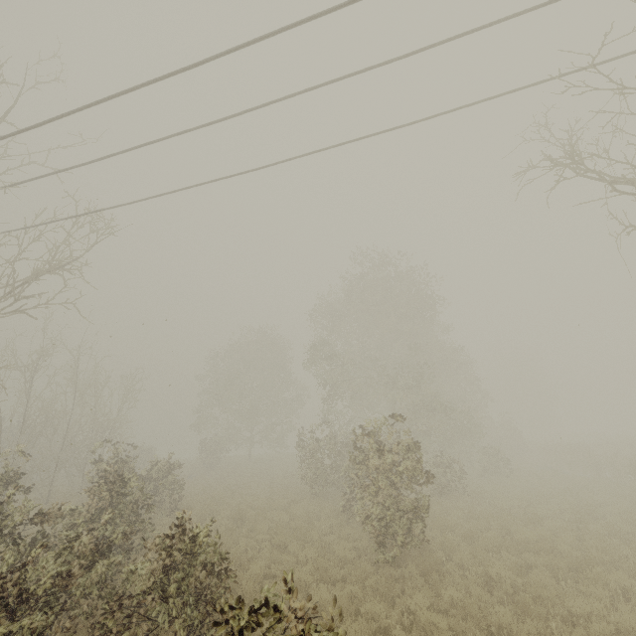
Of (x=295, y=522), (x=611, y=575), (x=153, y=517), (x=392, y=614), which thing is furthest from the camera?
(x=153, y=517)

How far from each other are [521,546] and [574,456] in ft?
61.5

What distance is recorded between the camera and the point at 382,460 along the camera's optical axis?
9.34 m

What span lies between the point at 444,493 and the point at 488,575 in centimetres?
841

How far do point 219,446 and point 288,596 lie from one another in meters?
30.6

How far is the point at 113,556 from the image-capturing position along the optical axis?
7383 mm

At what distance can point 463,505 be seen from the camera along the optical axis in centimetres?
1571

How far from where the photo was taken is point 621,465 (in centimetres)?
2091

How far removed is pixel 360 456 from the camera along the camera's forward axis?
1093 centimetres

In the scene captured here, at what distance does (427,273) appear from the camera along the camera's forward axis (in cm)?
2589

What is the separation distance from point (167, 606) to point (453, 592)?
629cm

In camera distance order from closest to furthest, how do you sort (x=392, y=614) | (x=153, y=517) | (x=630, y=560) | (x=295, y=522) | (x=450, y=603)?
1. (x=392, y=614)
2. (x=450, y=603)
3. (x=630, y=560)
4. (x=295, y=522)
5. (x=153, y=517)

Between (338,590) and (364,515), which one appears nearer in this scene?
(338,590)

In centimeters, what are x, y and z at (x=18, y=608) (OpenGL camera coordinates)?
(-496, -481, -526)

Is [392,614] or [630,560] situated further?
[630,560]

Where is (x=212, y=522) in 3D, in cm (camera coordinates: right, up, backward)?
(-230, -444, -691)

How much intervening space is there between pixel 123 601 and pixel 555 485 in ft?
72.0

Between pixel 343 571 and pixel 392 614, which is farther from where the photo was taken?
pixel 343 571

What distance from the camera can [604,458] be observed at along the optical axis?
22.6 m

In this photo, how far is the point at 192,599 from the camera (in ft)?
18.3

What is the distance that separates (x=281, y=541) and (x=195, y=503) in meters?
7.15
